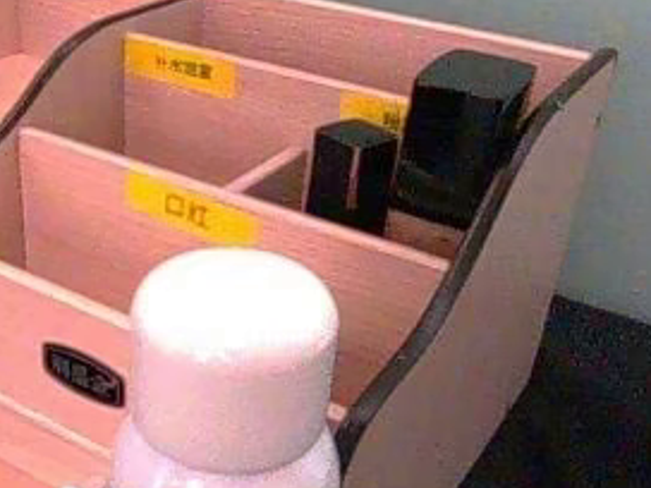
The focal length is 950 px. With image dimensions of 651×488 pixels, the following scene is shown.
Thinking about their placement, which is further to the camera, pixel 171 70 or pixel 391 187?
pixel 171 70

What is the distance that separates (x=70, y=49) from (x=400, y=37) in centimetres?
12.2

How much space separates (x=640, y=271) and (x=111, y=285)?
25.9cm

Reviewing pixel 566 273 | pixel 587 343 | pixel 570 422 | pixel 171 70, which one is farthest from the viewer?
pixel 566 273

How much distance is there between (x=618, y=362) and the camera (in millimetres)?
419

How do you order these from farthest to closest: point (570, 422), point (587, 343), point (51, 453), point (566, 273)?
point (566, 273)
point (587, 343)
point (570, 422)
point (51, 453)

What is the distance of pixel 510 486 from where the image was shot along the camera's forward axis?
0.340 m

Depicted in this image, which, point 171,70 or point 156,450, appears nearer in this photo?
point 156,450

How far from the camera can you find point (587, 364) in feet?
1.359

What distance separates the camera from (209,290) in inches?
6.18

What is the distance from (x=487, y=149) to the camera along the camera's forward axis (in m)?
0.266

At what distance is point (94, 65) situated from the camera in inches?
13.58

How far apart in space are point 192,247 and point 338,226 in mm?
52

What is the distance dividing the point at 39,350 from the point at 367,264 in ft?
0.321

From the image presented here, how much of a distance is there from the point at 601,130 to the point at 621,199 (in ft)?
0.110

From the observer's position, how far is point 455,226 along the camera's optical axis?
27.7cm

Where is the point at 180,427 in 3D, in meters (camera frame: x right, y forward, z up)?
(-0.024, 0.154, -0.030)

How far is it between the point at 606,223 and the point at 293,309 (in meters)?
0.332

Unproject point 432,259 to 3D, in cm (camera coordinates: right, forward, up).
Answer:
(2.8, 26.2, -0.4)

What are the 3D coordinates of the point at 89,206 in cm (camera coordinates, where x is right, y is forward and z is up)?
(-8.0, 31.5, 1.3)

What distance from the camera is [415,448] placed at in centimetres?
26.1

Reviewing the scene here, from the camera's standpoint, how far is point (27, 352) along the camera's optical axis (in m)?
0.271
